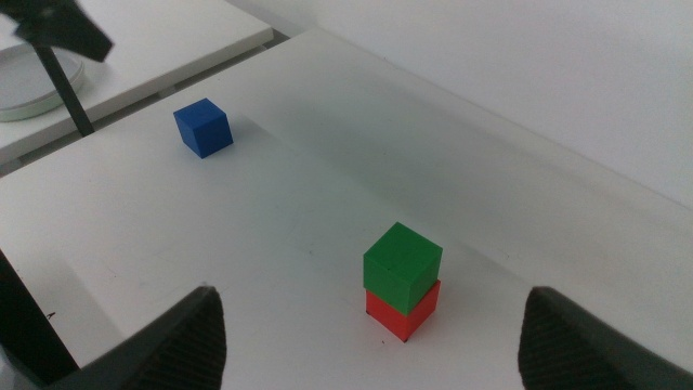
How far should you strafe to line up with the green cube at 403,258? Answer in a sentence.

The TCP must translate sideways to align with the green cube at 403,258, by 40 mm to the right.

Report the distance the green cube at 403,258 lies ahead of the fingertips along the gripper's heading. Answer in a sentence.

The approach-axis offset between the TCP and the green cube at 403,258 is 269 mm.

